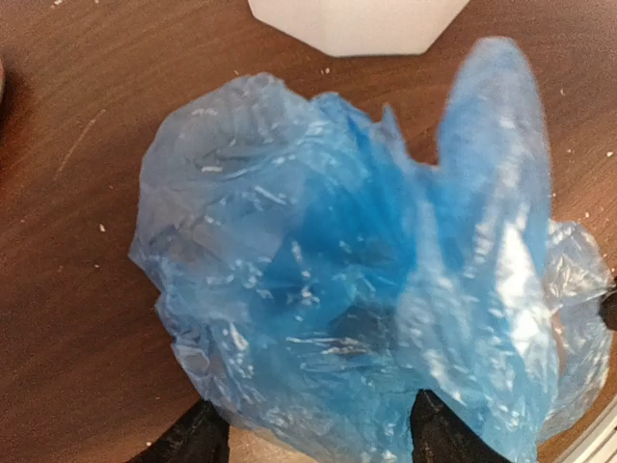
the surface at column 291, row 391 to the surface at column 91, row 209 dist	5.9 inches
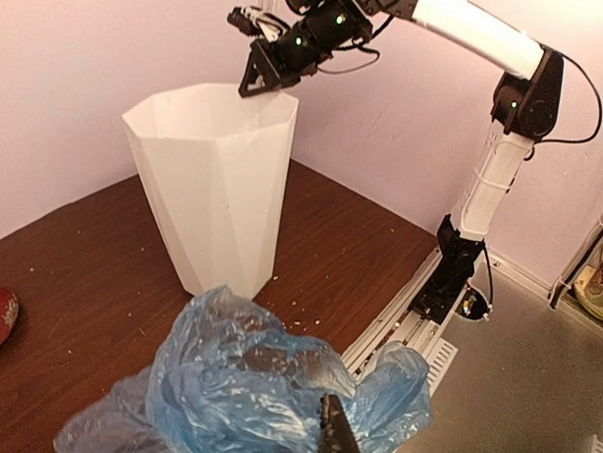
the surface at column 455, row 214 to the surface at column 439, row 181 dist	10.1 inches
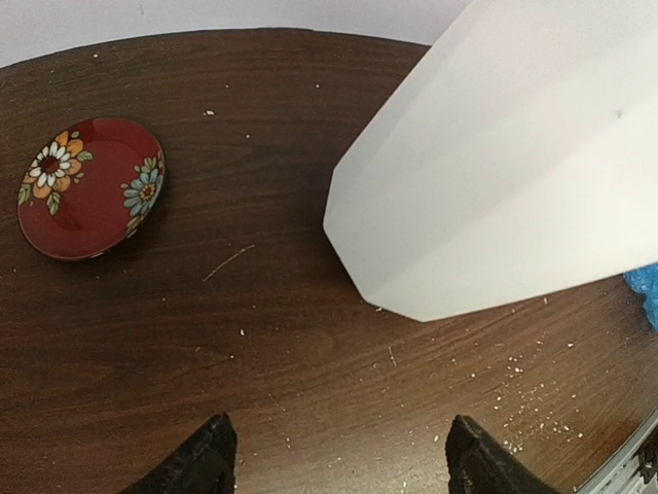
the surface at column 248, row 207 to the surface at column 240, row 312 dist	3.9 inches
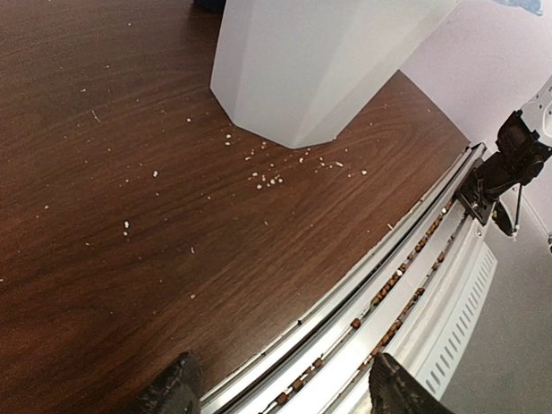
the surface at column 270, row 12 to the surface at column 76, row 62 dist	9.1 inches
